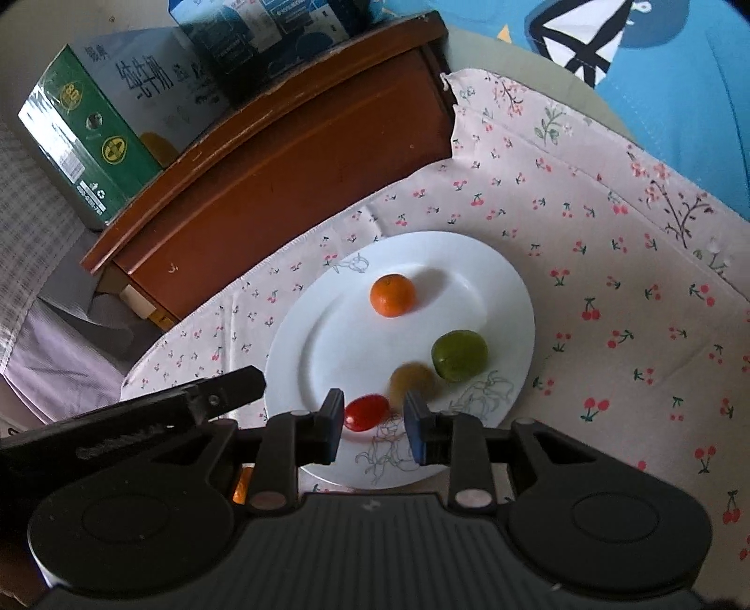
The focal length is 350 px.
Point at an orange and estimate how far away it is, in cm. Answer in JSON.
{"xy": [394, 293], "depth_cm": 24.4}
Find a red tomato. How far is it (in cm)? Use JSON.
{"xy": [363, 414], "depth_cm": 20.2}
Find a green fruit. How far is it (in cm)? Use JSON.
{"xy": [459, 352], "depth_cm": 18.9}
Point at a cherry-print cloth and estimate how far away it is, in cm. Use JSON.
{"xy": [633, 265], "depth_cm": 18.1}
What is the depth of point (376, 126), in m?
0.33
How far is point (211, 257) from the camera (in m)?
0.39
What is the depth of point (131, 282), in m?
0.38
